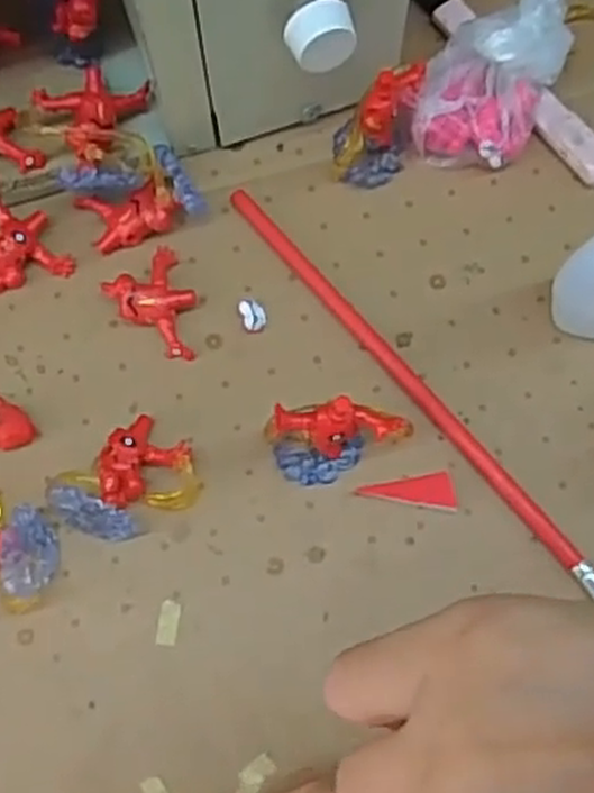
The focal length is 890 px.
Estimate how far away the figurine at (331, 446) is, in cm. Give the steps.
Opposite edges: (272, 448), (412, 428)
True size ≈ 5.4 cm
Size in pixels = √((412 - 272)² + (448 - 428)²) = 141 px
Distance from the camera = focal length · true size / size in pixels = 890 · 5.4 / 141 = 34.1 cm
